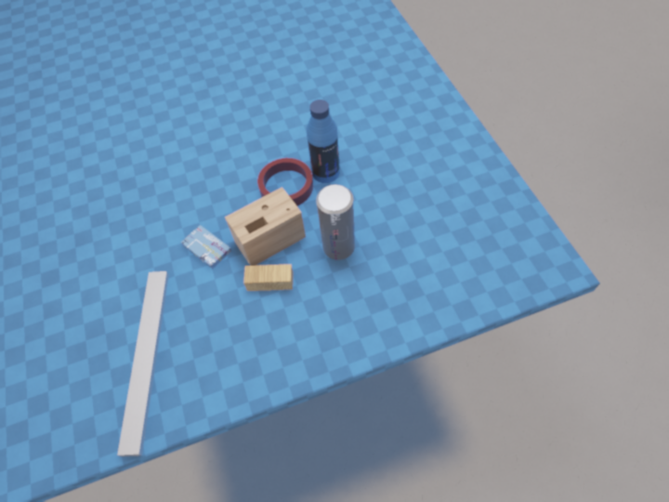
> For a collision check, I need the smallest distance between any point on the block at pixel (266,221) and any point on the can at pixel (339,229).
Approximately 3.3 centimetres.
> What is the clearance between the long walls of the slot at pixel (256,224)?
Approximately 1.7 centimetres.
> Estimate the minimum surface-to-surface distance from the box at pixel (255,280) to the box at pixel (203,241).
Approximately 5.3 centimetres.
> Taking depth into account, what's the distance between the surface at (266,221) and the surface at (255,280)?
Approximately 9.2 centimetres.
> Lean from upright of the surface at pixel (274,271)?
Approximately 90°.
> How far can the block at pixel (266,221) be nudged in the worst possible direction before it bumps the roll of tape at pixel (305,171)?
Approximately 0.8 centimetres.
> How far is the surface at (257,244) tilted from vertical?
Approximately 0°.
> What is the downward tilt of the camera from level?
Approximately 58°.
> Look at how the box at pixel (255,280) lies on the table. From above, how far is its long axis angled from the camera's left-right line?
Approximately 1°.
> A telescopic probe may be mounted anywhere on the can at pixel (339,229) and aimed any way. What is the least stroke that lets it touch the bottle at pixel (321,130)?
Approximately 11.0 centimetres.
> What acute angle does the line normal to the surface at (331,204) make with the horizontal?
Approximately 90°.
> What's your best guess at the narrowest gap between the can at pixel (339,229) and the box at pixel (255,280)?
Approximately 6.0 centimetres.
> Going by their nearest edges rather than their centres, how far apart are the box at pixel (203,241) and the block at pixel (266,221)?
Approximately 1.2 centimetres.
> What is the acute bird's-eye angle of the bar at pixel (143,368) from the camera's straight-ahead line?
Approximately 3°.
